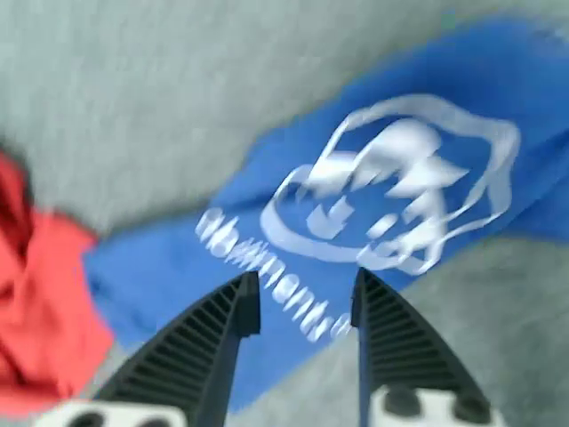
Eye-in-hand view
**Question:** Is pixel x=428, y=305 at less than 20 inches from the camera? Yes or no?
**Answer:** yes

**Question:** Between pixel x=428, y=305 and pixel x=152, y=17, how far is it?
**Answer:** roughly 10.5 inches

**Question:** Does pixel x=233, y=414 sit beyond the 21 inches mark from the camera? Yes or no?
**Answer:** no

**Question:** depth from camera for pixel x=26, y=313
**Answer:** roughly 10.9 inches

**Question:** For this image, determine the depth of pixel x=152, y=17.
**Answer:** roughly 10.9 inches

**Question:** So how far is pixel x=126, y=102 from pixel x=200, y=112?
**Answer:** roughly 2.1 inches

